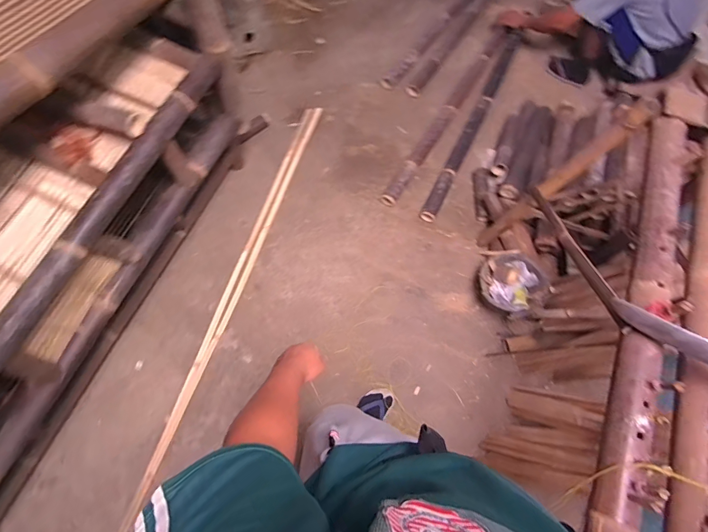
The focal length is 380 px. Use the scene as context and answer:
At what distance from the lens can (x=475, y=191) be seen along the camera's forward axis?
1838 mm

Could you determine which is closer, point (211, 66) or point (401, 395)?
point (211, 66)

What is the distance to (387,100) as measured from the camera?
1980 millimetres

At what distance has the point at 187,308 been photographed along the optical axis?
5.212 feet

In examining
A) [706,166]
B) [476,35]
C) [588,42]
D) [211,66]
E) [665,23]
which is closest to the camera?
[706,166]

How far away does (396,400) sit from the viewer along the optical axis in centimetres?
149.3

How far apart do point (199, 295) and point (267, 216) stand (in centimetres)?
45.3

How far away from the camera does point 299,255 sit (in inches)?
65.93

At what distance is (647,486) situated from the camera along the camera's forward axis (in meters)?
0.58

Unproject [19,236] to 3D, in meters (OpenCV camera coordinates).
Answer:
(-0.886, -0.078, 1.003)

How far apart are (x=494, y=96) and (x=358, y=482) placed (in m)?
2.11

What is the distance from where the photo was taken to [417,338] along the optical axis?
1565 mm

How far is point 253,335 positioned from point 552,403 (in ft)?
3.62

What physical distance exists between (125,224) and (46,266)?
256mm

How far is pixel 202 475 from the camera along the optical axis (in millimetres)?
315

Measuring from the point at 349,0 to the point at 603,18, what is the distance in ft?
4.00

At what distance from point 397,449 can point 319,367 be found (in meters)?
0.23

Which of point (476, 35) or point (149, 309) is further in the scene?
point (476, 35)

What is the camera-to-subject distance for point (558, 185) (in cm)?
125.7

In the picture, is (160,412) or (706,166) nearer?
(706,166)

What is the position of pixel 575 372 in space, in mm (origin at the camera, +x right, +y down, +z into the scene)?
(798, 383, 1363)

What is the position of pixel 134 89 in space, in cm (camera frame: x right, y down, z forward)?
(-66.1, -53.1, 114.2)

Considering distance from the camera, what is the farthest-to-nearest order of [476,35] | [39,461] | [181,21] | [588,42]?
[476,35] > [588,42] > [39,461] > [181,21]
